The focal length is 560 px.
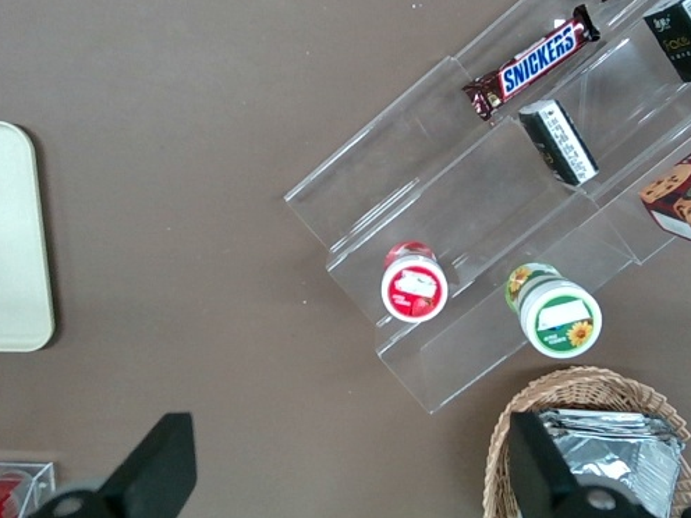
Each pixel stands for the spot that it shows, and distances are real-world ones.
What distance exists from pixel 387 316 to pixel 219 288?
187 mm

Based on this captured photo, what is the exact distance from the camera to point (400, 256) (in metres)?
0.431

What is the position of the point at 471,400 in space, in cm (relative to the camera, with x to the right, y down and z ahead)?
(14.4, 16.2, 63.3)

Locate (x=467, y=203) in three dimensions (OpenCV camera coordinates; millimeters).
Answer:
(130, -59, 579)

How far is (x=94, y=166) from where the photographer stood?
0.593 metres

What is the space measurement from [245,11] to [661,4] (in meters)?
0.381

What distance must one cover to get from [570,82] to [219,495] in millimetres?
604

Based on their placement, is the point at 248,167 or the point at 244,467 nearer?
the point at 248,167

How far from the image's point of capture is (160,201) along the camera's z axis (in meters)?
0.598

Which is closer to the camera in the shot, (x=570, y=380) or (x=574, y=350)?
(x=574, y=350)

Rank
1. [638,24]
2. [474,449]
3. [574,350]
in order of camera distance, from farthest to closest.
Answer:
[474,449] > [638,24] > [574,350]

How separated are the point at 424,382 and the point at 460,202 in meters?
0.193

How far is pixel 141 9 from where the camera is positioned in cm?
55.0

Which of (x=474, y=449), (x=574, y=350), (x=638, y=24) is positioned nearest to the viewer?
(x=574, y=350)

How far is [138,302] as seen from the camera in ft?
2.066

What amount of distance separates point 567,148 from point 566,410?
0.311 m

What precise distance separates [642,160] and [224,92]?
417mm

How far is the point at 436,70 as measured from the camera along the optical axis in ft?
1.785

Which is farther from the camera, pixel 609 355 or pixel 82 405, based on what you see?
pixel 82 405

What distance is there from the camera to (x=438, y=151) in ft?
1.865

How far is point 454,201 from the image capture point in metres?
0.579

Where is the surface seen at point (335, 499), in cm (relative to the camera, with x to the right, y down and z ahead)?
(-1.1, 28.2, 67.3)

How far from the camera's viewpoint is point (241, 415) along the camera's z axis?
25.80 inches
